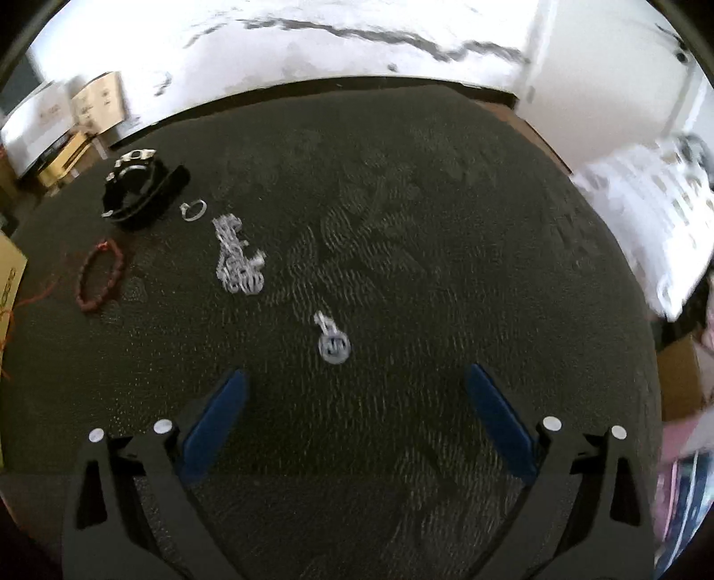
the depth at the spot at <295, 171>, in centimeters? 17 centimeters
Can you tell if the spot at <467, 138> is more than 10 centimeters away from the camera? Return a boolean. true
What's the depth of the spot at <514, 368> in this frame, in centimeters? 11 centimeters
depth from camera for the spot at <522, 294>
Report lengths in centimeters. 12 centimeters
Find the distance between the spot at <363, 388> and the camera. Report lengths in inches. 4 inches
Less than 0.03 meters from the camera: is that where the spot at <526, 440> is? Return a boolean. false
